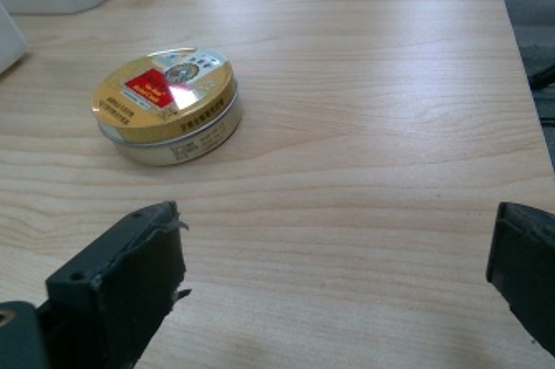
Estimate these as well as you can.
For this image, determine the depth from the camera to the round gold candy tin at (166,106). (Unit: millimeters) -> Close to 162 mm.
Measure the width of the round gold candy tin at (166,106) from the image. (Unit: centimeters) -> Close to 6.4 cm.
